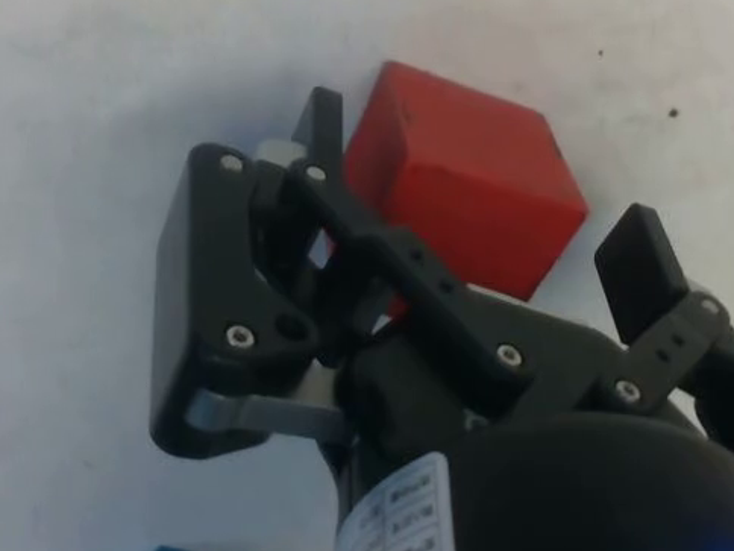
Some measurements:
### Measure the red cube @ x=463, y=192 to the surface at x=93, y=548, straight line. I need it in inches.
9.8 in

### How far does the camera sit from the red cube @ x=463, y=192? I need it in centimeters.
21.5 cm

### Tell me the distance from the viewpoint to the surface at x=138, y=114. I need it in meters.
0.255 m

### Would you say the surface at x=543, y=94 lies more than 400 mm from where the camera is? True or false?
false

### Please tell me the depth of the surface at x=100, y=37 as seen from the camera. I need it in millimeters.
241 mm

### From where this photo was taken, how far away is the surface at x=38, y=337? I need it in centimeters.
30.3 cm

